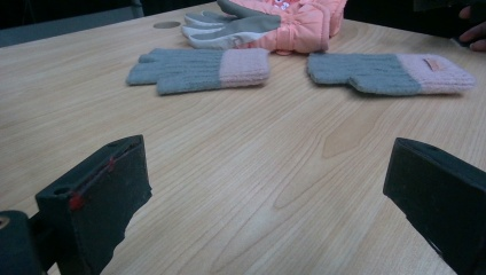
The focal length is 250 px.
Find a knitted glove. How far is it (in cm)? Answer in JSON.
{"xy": [392, 75], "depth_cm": 26.4}
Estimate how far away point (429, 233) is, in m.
0.07
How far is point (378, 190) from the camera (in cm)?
15.8
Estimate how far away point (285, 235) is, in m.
0.14
